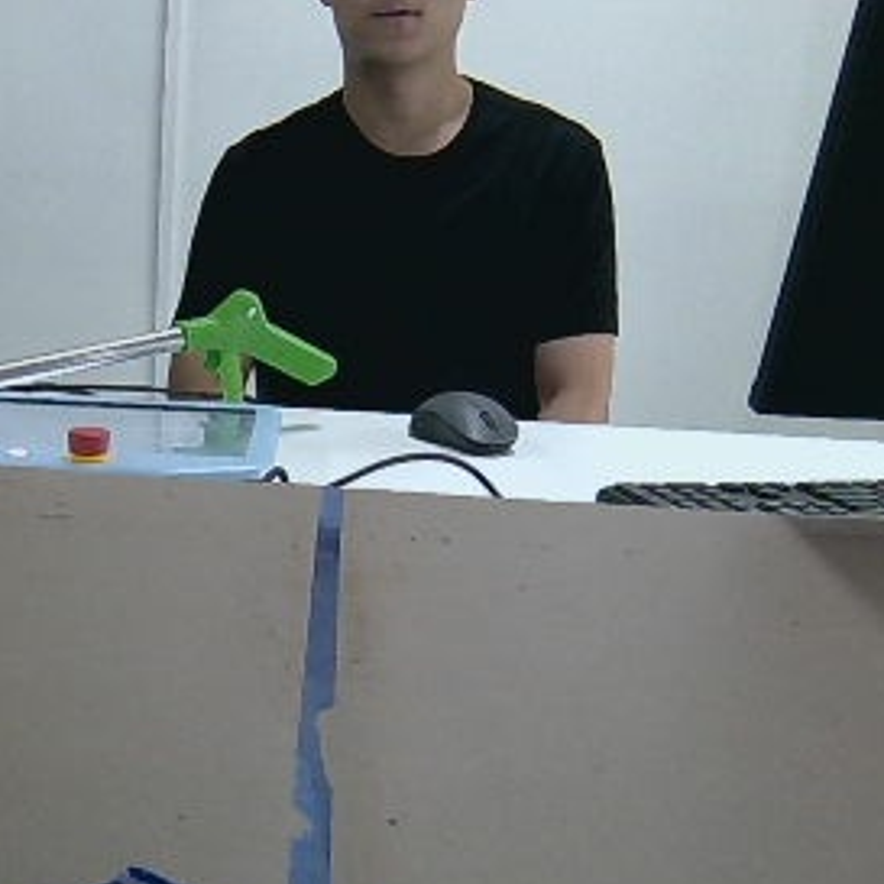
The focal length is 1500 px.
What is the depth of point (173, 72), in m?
2.435
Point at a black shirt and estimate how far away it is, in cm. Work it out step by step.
Pixel: (435, 267)
Opposite edges: (195, 235), (613, 254)
Apparent size = √((613 − 195)² + (254 − 235)²) = 418 px
Real size ≈ 46.6 cm
Distance = focal length × real size ÷ apparent size = 1500 × 46.6 ÷ 418 = 167.2 cm
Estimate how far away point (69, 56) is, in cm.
243.3
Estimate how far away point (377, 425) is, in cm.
134.7
